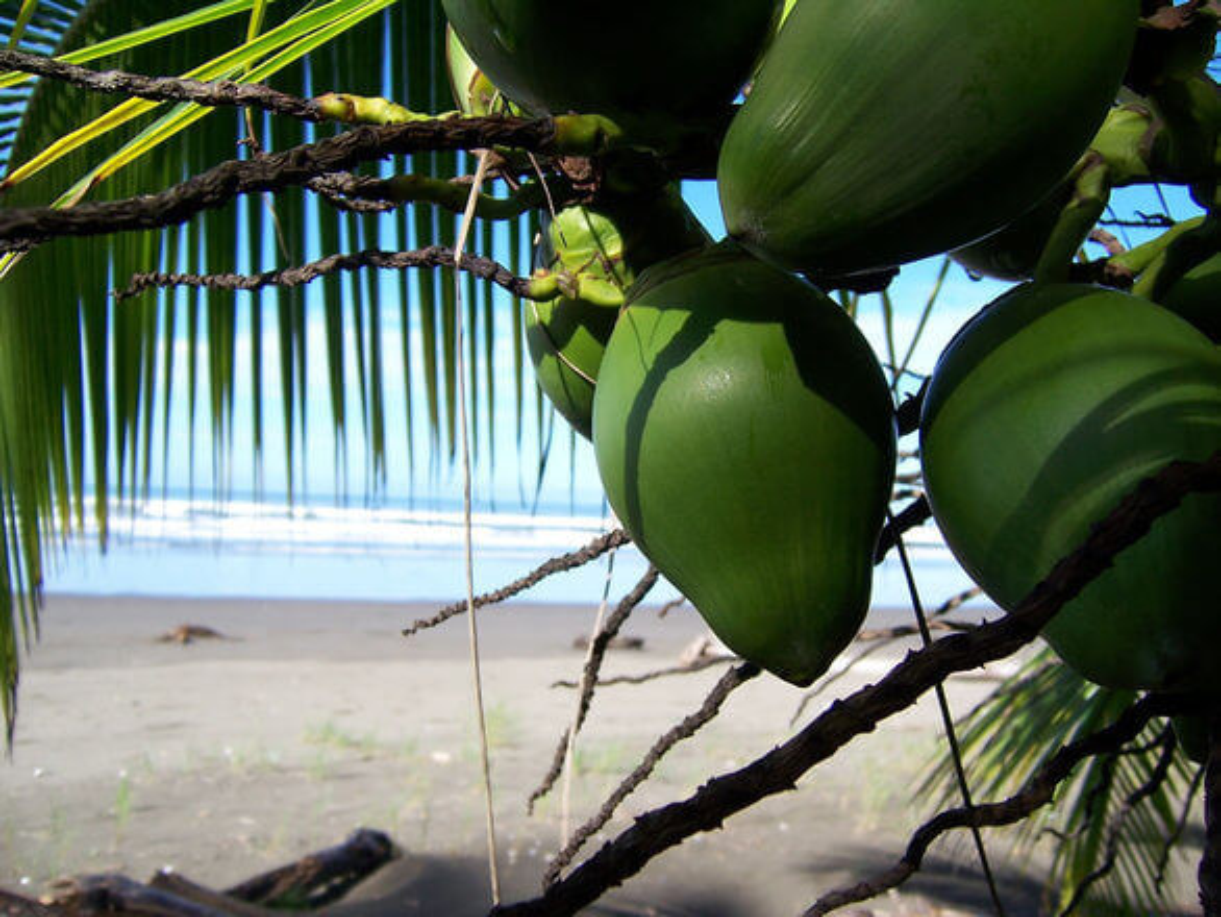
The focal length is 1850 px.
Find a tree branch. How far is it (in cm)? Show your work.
Location: (349, 263)
Edge pixels: (115, 292), (553, 280)
Span in pixels = √((553 - 115)² + (292 - 280)²) = 438 px
True span ≈ 26.9 cm
Distance = focal length · true span / span in pixels = 1850 · 26.9 / 438 = 113.6 cm
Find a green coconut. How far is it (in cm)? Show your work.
Location: (749, 453)
Edge pixels: (694, 257), (811, 678)
Span in pixels = √((811 - 694)² + (678 - 257)²) = 437 px
True span ≈ 24.5 cm
Distance = focal length · true span / span in pixels = 1850 · 24.5 / 437 = 103.7 cm
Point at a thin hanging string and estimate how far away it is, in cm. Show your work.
Location: (467, 519)
Edge pixels: (480, 151), (492, 901)
Span in pixels = √((492 - 480)² + (901 - 151)²) = 750 px
True span ≈ 39.8 cm
Distance = focal length · true span / span in pixels = 1850 · 39.8 / 750 = 98.2 cm
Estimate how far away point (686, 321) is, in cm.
105.8
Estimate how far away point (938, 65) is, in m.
0.941
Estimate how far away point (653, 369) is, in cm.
105.4
